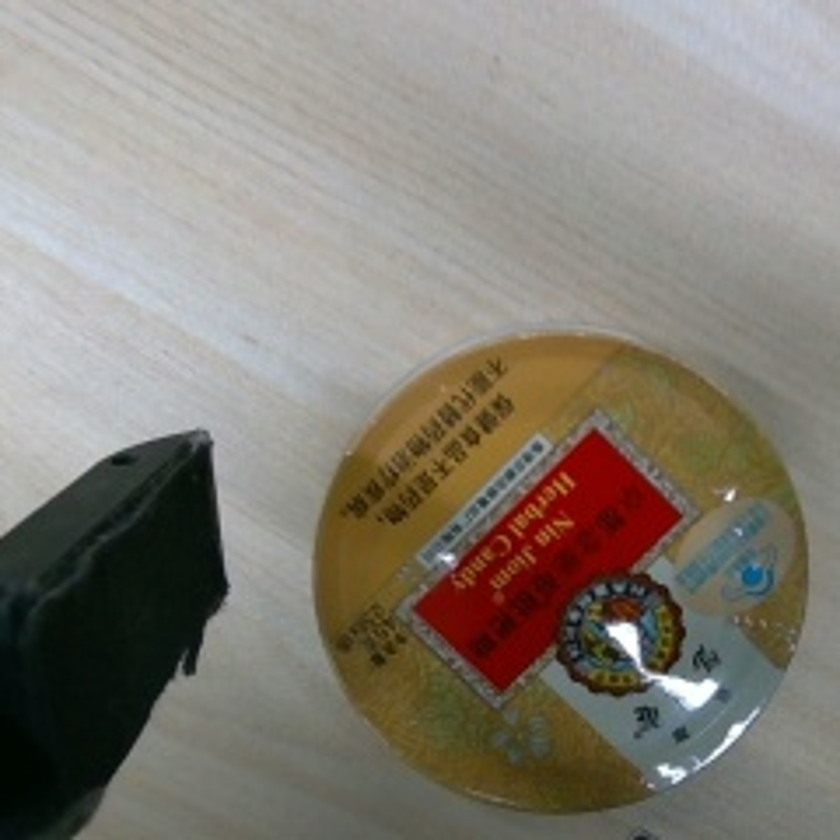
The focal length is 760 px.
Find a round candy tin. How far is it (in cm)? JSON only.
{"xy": [565, 568], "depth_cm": 10.7}
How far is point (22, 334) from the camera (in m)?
0.127
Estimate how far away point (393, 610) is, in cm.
10.7
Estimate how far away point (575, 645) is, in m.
0.107
